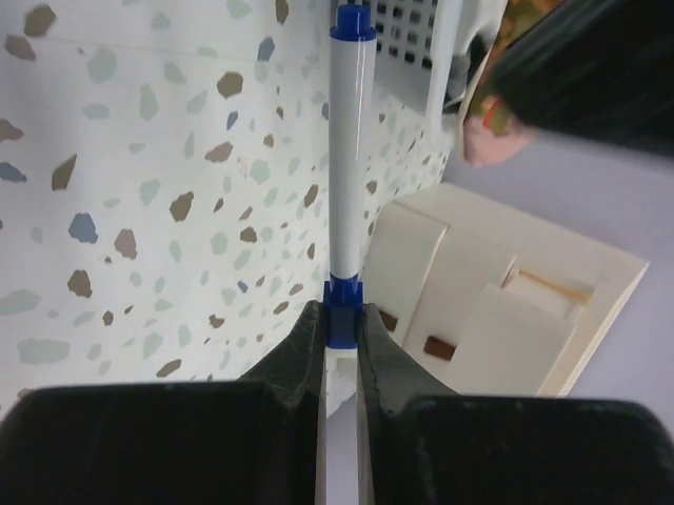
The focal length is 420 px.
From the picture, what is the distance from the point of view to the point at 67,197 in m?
0.194

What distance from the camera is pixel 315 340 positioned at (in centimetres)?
10.2

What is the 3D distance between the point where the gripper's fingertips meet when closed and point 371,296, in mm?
370

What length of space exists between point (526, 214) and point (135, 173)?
1.646 feet

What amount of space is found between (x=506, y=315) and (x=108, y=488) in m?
0.357

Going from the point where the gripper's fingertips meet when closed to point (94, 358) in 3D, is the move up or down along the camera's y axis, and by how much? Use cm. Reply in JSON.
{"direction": "down", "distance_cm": 4.2}

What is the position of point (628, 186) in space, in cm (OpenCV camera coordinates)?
(34.8, -8.9, 50.4)

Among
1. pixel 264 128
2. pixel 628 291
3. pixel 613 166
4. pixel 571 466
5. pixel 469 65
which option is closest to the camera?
pixel 571 466

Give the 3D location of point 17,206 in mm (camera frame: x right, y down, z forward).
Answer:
(-143, -23, 179)

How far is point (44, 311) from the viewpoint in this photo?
8.22 inches

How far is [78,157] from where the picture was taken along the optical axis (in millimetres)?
190

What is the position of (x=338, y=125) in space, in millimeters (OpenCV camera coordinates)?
(-2, -31, 96)

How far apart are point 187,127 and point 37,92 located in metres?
0.074

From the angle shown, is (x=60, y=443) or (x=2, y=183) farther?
(x=2, y=183)

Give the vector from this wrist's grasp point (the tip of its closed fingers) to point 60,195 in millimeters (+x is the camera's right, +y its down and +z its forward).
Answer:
(-131, -48, 41)

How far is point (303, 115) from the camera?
11.93 inches

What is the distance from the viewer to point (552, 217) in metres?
0.562

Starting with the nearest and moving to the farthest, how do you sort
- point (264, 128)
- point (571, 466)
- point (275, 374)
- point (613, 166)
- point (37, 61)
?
point (571, 466)
point (275, 374)
point (37, 61)
point (264, 128)
point (613, 166)

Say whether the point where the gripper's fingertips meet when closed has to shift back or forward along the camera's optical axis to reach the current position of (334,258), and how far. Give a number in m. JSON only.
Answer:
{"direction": "back", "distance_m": 0.026}

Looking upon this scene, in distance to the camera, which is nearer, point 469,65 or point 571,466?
point 571,466

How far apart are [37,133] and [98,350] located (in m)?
0.133

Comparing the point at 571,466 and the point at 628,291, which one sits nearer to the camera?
the point at 571,466

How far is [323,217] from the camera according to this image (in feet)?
1.268

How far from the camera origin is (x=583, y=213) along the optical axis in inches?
21.26

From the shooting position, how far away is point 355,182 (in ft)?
0.348

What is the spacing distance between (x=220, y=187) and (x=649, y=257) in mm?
528

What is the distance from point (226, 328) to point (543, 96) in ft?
1.031
